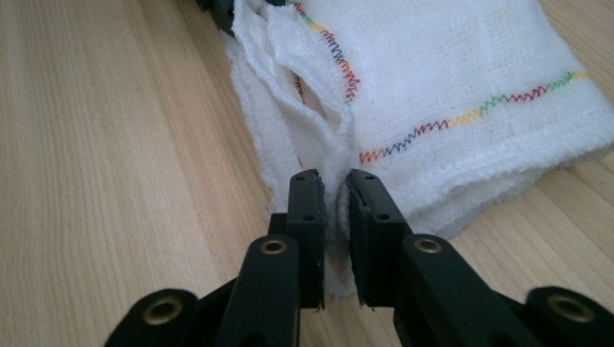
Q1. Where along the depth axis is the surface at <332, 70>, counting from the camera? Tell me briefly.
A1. Its depth is about 4.4 in.

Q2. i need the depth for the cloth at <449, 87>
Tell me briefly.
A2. I'd say 4.9 in.

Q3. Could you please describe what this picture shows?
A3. A black gripper is pinching a white cloth with multicoloured zigzag stitching on a light wood-grain surface.

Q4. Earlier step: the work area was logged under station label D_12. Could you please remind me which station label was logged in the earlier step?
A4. The station label logged was D_12.

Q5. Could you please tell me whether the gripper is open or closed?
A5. Closed on the fabric

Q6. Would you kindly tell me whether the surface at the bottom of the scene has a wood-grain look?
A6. Yes, it does.

